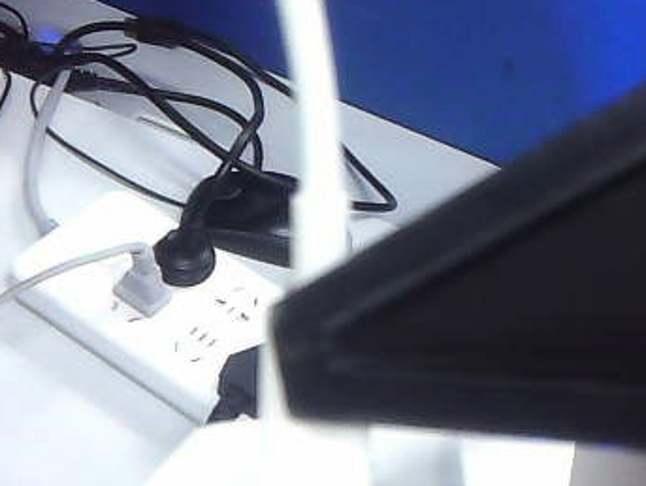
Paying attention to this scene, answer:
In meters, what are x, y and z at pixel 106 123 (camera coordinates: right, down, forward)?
(-0.153, -0.084, 0.628)

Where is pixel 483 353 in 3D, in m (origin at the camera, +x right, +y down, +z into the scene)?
(0.013, 0.009, 0.068)

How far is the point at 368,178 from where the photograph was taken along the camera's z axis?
27.85 inches

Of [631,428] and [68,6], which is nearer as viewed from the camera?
[631,428]

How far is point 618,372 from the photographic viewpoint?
0.064m

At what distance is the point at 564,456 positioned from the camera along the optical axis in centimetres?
56.8

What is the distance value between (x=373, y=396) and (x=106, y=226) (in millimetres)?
476

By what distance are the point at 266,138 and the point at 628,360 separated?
0.693 metres

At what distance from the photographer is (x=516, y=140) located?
760 mm

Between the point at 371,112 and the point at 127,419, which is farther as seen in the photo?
the point at 371,112

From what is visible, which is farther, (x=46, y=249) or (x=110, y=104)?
(x=110, y=104)

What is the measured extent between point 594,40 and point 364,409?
0.666 meters

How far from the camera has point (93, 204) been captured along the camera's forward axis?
53.7cm

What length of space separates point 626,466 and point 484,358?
1.596 metres

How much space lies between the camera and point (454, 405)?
0.070 meters

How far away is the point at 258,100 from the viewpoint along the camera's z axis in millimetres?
571

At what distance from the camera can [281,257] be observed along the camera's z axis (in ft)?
1.835

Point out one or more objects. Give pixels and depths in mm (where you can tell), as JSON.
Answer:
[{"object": "power strip", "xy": [183, 326], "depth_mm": 486}, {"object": "cable", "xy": [296, 108]}]
